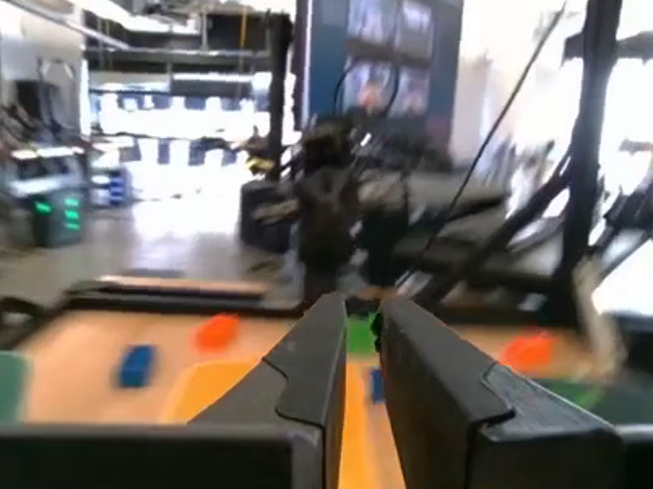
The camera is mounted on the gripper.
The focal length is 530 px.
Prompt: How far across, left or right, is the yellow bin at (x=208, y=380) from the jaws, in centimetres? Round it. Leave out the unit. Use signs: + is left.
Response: +9

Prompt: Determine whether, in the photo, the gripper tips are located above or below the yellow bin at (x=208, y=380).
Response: above

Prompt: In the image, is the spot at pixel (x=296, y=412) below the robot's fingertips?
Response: yes

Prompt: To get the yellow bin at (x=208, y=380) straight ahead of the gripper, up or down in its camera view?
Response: down

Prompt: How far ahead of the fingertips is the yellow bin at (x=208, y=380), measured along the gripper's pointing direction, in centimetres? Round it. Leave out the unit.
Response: 26

